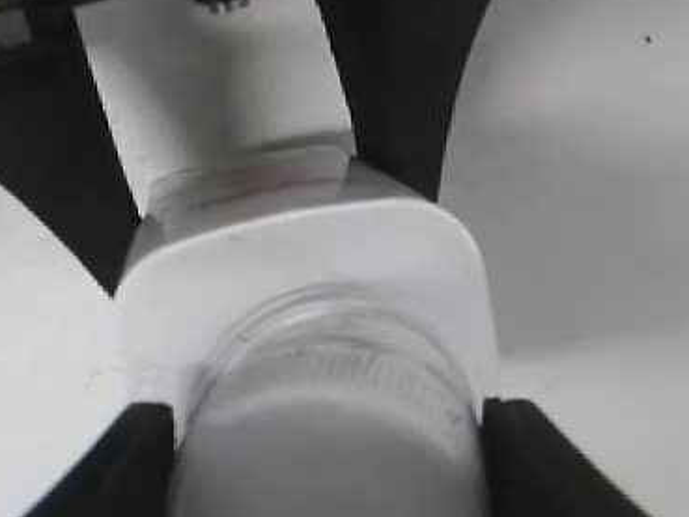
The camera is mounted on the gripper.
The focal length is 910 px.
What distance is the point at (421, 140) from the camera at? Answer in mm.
174mm

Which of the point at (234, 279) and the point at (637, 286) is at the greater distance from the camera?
The point at (637, 286)

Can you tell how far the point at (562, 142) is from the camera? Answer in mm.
228mm

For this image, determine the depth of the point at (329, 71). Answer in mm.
231mm

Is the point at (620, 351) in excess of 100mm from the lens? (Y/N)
Y

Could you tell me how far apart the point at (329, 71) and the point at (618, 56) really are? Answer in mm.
71mm

